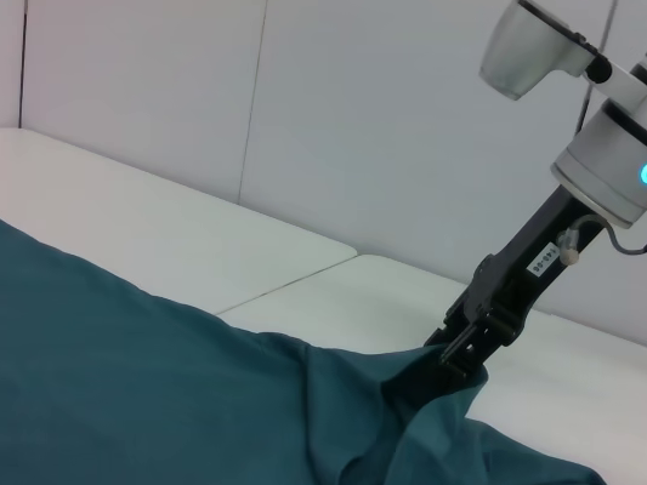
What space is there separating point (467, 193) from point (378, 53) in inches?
7.34

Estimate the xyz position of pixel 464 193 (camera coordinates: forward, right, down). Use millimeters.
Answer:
(815, 154, -54)

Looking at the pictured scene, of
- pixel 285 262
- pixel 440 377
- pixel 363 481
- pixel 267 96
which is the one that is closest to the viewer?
pixel 363 481

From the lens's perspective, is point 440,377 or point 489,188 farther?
point 489,188

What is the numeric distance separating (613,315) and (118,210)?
21.38 inches

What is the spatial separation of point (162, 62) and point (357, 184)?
0.322m

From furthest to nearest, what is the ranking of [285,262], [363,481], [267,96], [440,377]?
[267,96] > [285,262] > [440,377] > [363,481]

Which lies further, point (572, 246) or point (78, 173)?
point (78, 173)

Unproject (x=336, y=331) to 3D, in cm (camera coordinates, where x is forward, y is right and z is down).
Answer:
(63.1, 1.1, 7.7)

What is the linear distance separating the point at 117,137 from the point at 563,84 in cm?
60.4

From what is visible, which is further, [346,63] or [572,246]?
[346,63]

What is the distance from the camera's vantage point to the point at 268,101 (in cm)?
91.7

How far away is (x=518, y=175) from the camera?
0.782 metres

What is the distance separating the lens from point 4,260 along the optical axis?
0.630 metres

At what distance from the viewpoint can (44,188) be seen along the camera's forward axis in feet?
2.821

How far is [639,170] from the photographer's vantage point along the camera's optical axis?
41.4 centimetres

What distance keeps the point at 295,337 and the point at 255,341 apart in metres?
0.049

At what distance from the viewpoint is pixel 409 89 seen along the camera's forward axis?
0.826 m

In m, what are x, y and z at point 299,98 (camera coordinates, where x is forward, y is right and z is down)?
(0.896, -0.029, -0.173)

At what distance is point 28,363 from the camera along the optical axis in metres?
0.481

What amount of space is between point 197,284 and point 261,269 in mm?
90

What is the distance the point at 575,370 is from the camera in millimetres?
654

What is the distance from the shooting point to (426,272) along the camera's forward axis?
2.758 feet
